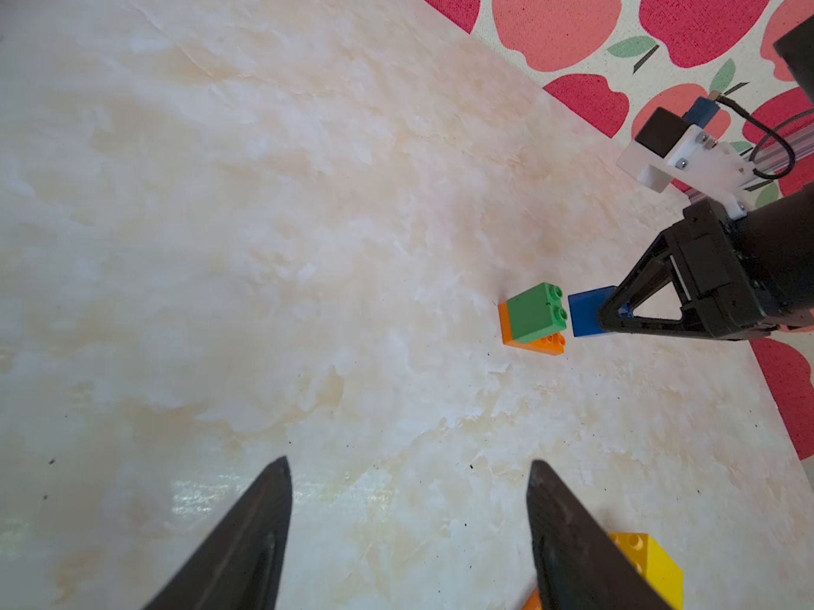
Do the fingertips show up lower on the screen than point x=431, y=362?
Yes.
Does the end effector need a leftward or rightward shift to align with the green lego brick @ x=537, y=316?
Right.
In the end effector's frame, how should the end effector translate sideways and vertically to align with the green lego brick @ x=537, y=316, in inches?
3.7 inches right and 3.3 inches down.
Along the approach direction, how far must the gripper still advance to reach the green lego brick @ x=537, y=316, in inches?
About 7.0 inches.
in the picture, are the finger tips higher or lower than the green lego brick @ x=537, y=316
Lower.
